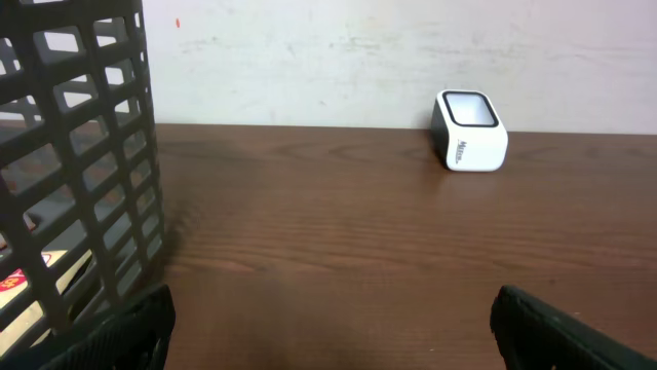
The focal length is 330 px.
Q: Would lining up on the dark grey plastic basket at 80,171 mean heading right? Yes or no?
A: No.
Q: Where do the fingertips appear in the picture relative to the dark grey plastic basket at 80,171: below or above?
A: Below.
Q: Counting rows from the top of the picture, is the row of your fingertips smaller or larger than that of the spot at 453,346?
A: Smaller.
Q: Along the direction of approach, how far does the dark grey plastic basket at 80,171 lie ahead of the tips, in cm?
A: 8.4 centimeters.
